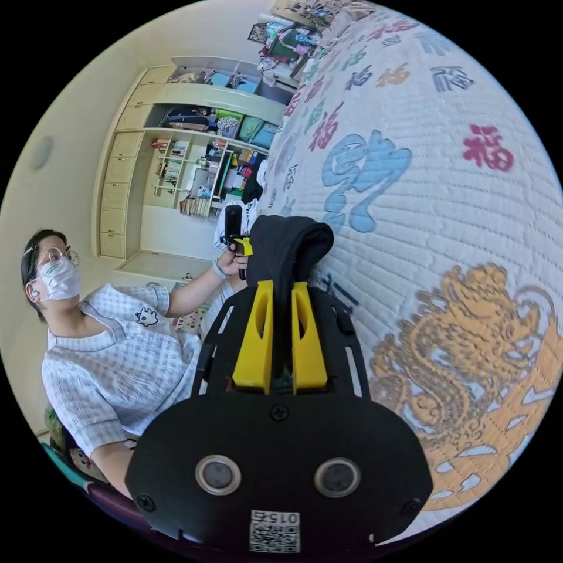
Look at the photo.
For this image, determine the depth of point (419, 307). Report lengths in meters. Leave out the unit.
0.09

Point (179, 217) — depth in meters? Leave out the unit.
2.38

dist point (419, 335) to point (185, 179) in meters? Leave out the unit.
3.14

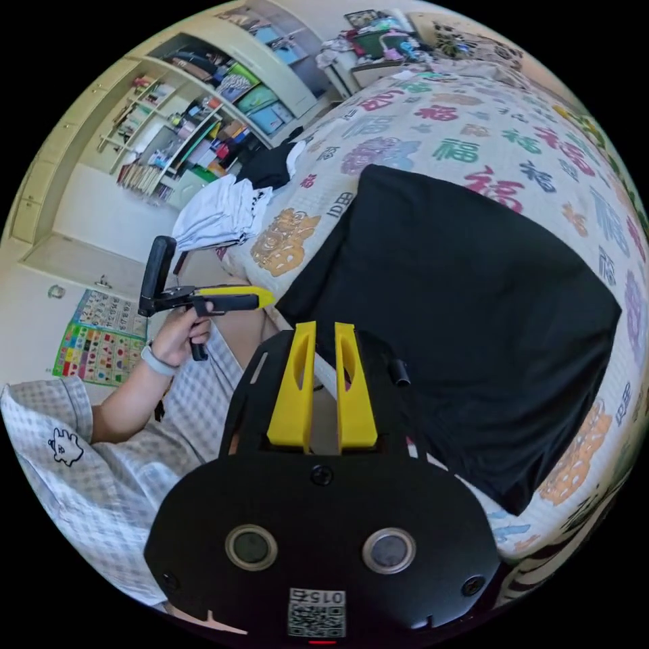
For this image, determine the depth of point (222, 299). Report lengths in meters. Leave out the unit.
0.23

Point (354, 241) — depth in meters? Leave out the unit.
0.27

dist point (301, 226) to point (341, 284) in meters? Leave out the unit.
0.19

